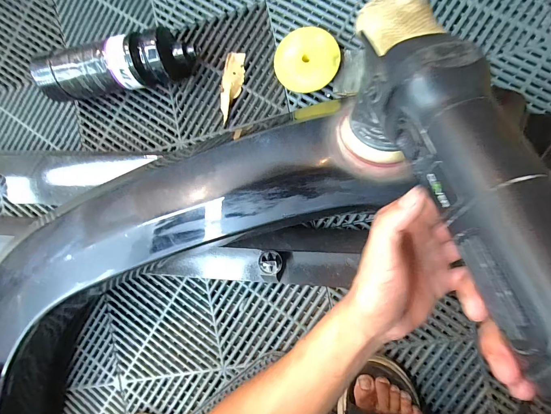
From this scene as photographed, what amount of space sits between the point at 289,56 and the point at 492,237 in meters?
0.398

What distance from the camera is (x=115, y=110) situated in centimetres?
53.6

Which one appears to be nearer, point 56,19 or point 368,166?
point 368,166

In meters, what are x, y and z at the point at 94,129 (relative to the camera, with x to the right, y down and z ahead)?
(-0.344, -0.147, 0.541)

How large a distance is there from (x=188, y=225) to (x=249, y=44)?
13.36 inches

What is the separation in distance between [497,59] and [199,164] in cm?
46.3

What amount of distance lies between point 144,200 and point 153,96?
241 millimetres

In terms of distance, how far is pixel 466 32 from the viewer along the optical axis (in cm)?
43.6

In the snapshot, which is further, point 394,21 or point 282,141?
point 282,141

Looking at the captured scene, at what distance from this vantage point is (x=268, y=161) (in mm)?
356

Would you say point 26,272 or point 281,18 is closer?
point 26,272

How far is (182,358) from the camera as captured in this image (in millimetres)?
499

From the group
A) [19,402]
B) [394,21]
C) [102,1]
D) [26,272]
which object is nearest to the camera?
[394,21]

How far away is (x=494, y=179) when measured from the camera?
0.169 metres

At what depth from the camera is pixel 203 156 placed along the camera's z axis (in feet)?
1.260

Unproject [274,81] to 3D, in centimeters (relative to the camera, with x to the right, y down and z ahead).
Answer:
(-0.2, -21.3, 48.5)

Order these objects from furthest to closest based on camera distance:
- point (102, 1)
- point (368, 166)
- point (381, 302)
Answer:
point (102, 1), point (368, 166), point (381, 302)

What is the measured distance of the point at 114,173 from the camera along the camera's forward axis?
0.480 meters

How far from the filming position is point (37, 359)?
1.493 feet

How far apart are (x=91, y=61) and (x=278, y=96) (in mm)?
301

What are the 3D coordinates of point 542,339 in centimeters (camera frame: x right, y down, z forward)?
(12.8, 6.4, 13.7)

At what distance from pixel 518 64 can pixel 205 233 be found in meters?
0.512

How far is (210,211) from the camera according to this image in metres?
0.357
